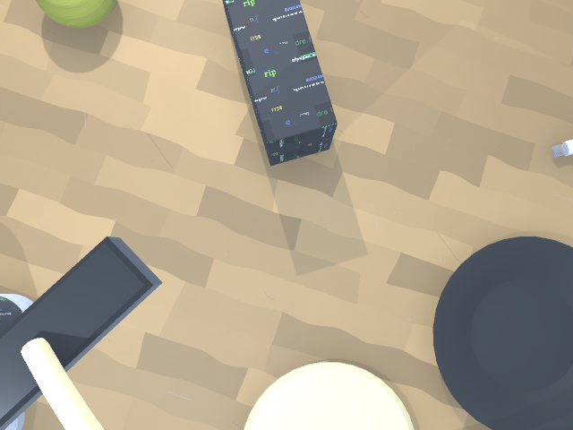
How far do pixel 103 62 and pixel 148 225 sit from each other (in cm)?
17.3

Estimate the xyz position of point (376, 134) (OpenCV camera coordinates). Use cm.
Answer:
(9.2, -8.2, 61.7)

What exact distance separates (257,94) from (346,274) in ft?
0.660

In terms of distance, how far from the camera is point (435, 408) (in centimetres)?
58.7

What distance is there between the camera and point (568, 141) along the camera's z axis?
60.1 cm

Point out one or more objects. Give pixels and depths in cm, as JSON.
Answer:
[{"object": "plate", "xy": [530, 336], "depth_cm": 59.1}, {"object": "box", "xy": [282, 77], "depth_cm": 51.6}]

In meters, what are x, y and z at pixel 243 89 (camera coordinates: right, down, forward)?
(-0.044, -0.128, 0.621)

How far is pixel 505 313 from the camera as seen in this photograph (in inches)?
23.36

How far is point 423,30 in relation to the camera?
62.8 centimetres

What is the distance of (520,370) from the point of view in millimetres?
587

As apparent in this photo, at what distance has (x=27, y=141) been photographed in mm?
615

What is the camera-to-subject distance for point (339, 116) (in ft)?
2.029

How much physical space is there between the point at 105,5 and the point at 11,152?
0.563 ft

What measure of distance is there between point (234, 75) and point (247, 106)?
35 mm

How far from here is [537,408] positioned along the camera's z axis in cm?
57.7

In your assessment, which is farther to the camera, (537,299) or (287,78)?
(537,299)

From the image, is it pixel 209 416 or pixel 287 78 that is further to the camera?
pixel 209 416
